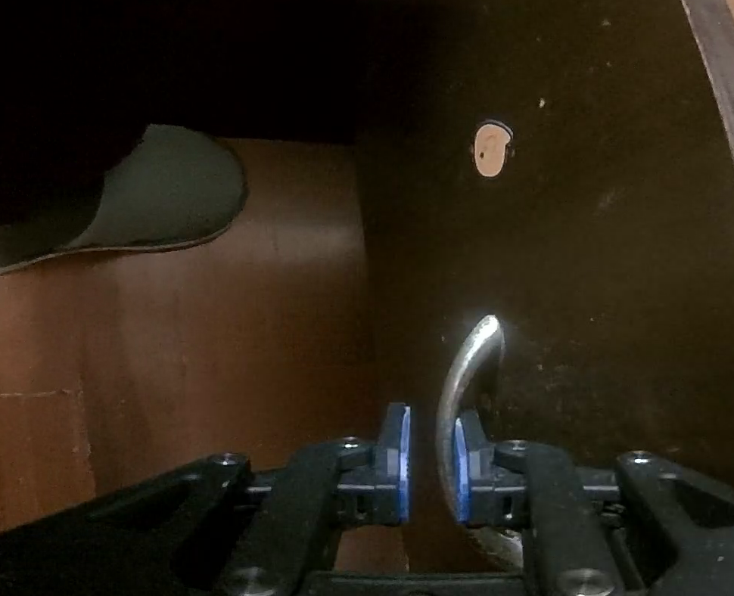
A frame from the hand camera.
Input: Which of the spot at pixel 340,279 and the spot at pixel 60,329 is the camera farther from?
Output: spot at pixel 340,279
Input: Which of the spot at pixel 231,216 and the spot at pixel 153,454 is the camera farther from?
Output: spot at pixel 231,216
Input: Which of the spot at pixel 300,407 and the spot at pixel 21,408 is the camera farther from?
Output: spot at pixel 300,407
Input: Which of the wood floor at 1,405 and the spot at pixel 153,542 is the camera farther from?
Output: wood floor at 1,405
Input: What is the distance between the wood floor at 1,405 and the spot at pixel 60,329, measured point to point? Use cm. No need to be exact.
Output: 10
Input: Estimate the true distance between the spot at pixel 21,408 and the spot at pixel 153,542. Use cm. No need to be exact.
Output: 49
